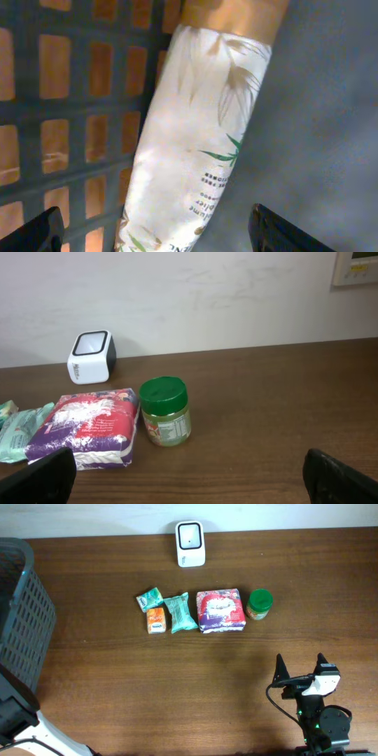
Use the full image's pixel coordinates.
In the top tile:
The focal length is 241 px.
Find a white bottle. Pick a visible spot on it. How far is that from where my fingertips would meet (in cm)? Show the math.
Where the fingertips would meet: pixel (156, 218), depth: about 9.5 cm
White bottle: pixel (194, 126), depth: about 12.2 cm
Ahead = object depth - fingertip depth = 12.2 - 9.5 = 2.7 cm
Right of the fingertips: about 1.9 cm
Down from the fingertips: about -3.7 cm
Total distance = sqrt(ahead^2 + right^2 + down^2) = sqrt(2.7^2 + 1.9^2 + (-3.7)^2) = 5.0 cm
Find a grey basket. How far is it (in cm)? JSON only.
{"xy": [8, 133], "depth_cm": 10.1}
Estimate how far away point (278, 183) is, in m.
0.14
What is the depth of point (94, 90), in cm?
12.1
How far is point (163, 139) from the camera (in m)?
0.13
